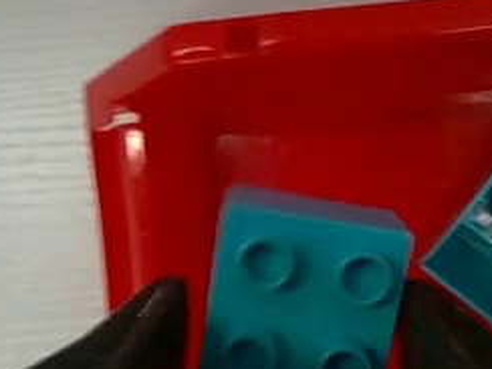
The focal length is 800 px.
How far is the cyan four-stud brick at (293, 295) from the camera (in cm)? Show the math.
Actual size ≈ 3.1 cm
Edge pixels: (210, 282), (395, 313)
Size in pixels = sqrt((395 - 210)^2 + (313 - 282)^2) = 188 px
Depth = focal length * actual size / size in pixels = 800 * 3.1 / 188 = 13.2 cm
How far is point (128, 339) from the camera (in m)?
0.110
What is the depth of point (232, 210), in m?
0.132
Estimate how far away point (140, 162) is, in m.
0.210
